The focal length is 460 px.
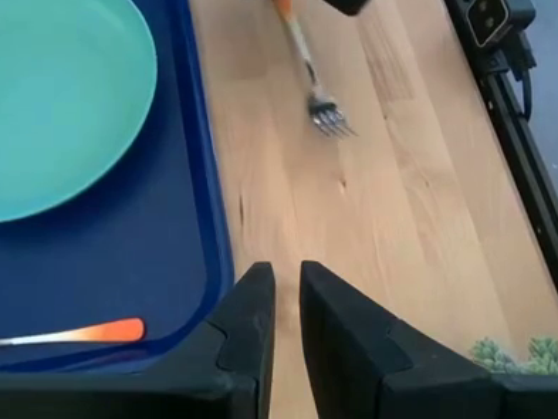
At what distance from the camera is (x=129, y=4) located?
0.39 metres

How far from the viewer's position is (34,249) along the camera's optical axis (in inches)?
13.43

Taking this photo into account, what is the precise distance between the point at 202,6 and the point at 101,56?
110 mm

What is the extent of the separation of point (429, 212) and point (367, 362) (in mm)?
343

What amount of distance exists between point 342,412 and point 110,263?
30.4cm

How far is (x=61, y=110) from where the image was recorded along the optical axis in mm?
380

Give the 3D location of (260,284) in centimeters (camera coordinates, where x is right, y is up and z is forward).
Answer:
(-0.4, -1.5, 9.2)

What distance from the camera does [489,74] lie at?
436mm

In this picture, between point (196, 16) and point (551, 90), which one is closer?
point (196, 16)

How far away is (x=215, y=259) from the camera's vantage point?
1.144 ft

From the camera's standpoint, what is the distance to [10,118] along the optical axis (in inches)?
14.68

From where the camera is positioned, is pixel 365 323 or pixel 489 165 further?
pixel 489 165

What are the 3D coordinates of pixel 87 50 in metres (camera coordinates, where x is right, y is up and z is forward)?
(-0.174, 0.145, 0.401)

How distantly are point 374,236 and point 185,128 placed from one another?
0.18 meters

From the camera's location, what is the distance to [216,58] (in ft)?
1.37

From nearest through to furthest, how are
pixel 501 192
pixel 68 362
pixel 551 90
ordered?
pixel 68 362 < pixel 501 192 < pixel 551 90

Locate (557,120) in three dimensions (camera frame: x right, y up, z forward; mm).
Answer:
(785, 254, 1363)

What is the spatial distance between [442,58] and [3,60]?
1.325ft

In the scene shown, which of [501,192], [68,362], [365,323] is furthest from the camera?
[501,192]

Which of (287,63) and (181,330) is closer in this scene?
(181,330)

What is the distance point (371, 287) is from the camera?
361 mm

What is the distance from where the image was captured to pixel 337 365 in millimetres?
76

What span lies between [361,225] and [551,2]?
154.5 centimetres
